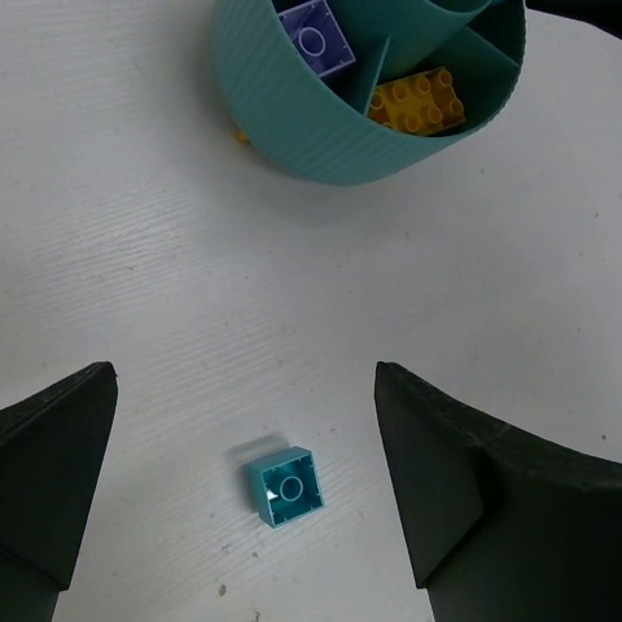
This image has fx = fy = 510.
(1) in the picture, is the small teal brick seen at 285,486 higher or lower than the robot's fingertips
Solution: The small teal brick seen at 285,486 is lower in the picture.
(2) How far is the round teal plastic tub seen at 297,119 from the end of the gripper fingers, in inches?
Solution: My estimate: 5.4 in.
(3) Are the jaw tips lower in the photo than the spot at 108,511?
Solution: No.
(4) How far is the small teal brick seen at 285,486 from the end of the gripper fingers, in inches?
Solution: My estimate: 5.9 in.
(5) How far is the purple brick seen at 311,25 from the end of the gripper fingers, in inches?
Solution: My estimate: 6.7 in.
